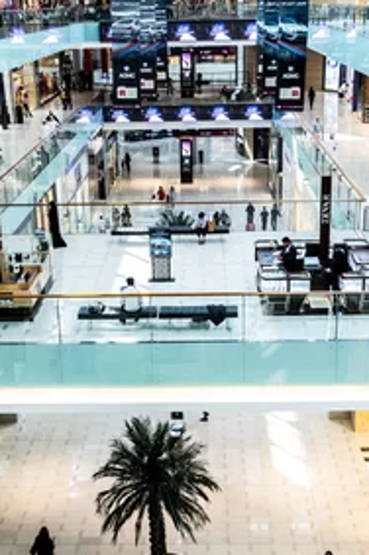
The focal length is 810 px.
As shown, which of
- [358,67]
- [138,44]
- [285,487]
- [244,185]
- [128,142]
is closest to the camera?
[285,487]

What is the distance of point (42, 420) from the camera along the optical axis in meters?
18.0

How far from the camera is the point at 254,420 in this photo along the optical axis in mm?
17666

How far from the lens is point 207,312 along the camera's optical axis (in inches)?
461

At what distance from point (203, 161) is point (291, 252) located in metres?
27.3

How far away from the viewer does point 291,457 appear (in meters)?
16.2

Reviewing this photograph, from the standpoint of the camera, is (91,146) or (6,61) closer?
(6,61)

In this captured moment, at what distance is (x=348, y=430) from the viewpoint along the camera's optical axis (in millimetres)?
17310

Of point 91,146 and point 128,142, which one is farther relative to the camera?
point 128,142

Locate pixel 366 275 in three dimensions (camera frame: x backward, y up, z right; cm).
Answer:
(-1399, 4, 314)

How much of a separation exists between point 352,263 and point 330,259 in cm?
42

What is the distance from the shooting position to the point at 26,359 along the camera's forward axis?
11.8 metres

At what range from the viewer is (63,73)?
4802cm

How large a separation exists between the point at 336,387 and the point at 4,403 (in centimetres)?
493

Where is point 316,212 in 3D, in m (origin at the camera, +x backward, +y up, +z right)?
(-20.36, 1.63, 3.33)

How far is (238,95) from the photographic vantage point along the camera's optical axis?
37477 millimetres

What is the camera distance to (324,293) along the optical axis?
11.6 meters

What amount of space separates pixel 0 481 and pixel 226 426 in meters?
4.84

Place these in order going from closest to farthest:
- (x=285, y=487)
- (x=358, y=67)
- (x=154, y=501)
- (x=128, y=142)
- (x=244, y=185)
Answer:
(x=154, y=501)
(x=285, y=487)
(x=358, y=67)
(x=244, y=185)
(x=128, y=142)

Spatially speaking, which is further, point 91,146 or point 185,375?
point 91,146

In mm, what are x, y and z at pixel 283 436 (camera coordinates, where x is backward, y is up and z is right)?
(-17025, -3326, 2076)

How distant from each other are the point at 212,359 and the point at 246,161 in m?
31.2

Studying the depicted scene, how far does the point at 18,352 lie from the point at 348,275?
5.83 m
